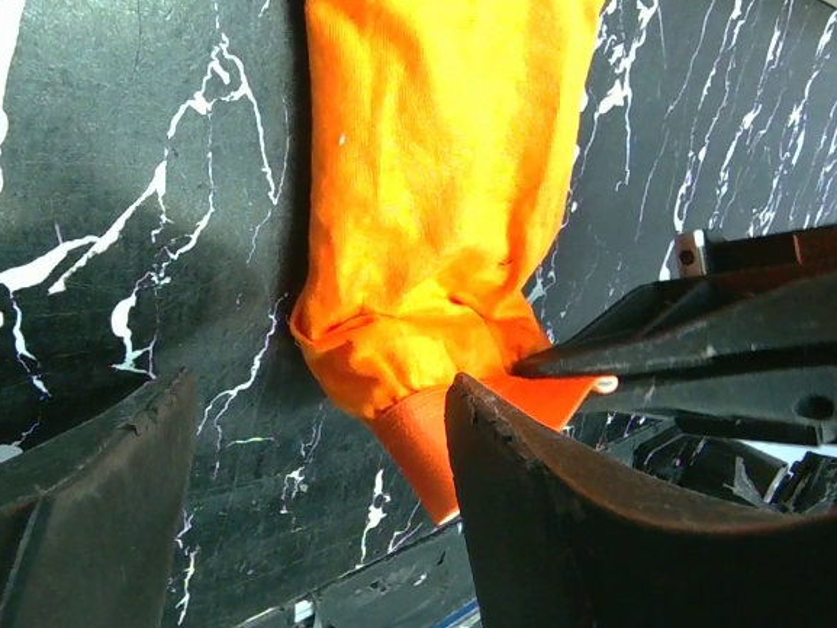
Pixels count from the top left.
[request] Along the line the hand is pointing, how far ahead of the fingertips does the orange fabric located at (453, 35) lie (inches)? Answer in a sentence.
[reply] The forward offset of the orange fabric located at (453, 35) from the gripper's fingertips along the gripper's pointing direction is 2.6 inches.
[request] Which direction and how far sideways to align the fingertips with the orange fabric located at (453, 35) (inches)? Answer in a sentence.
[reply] In the left-right direction, the orange fabric located at (453, 35) is displaced from the claw by 1.3 inches right.
